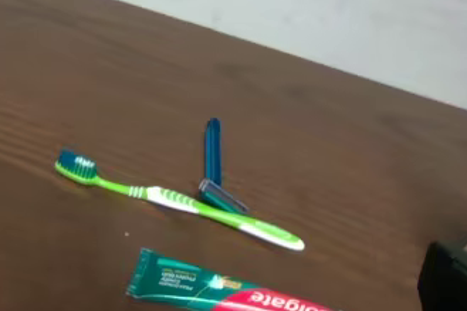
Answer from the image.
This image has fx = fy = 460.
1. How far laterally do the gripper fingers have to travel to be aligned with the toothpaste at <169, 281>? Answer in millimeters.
For the toothpaste at <169, 281>: 12mm left.
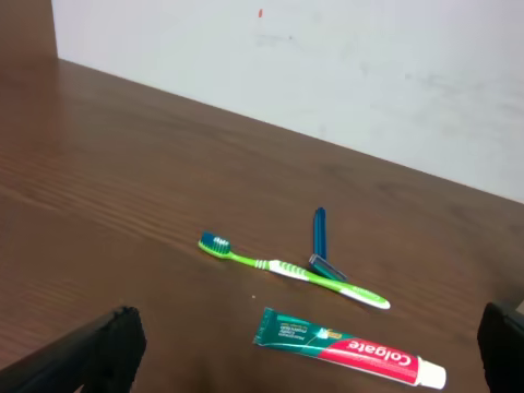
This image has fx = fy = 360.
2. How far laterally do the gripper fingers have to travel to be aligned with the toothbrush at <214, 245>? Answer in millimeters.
For the toothbrush at <214, 245>: 81mm left.
